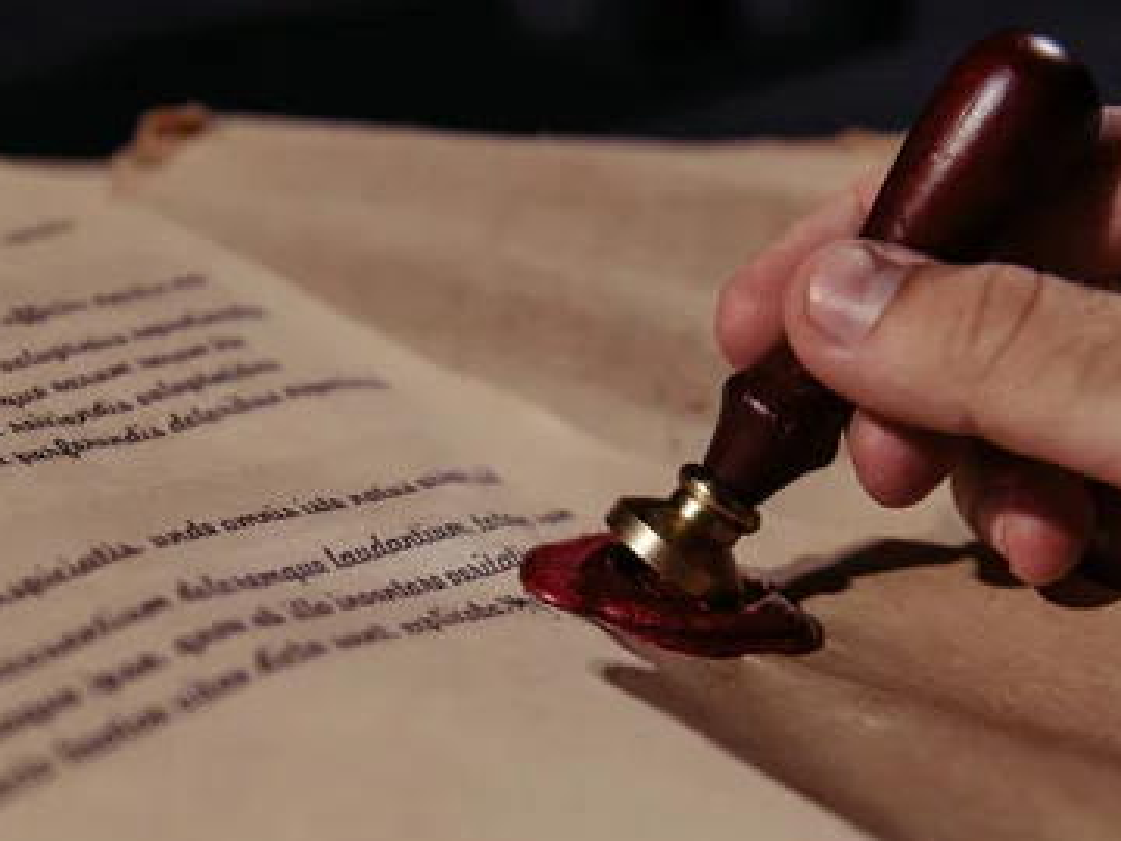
Between the red wax seal at x=661, y=605 and the wooden stamp handle at x=926, y=213, what's the distance?
Answer: about 61 millimeters
Compare the depth of the surface at x=200, y=749 and the surface at x=901, y=478; which is closer to the camera?
Answer: the surface at x=200, y=749
The surface at x=1091, y=518 is how far from the surface at x=901, y=478?
Answer: about 27 millimeters
depth of the red wax seal at x=661, y=605
Answer: about 370 millimeters
